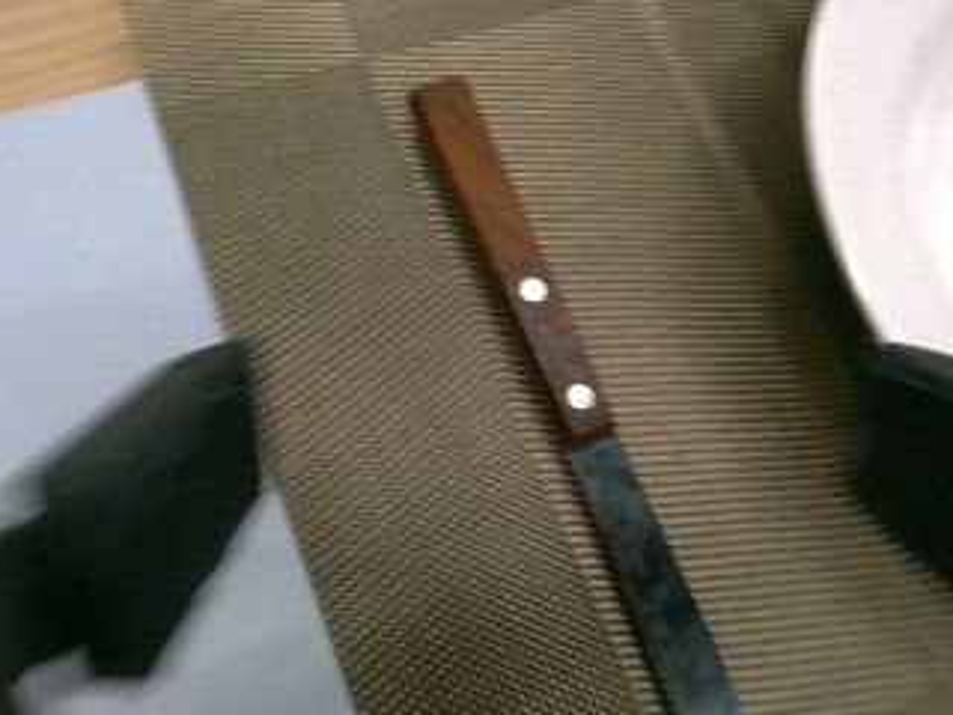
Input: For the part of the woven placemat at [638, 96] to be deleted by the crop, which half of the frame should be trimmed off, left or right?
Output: right
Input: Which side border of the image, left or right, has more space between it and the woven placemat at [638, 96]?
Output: left
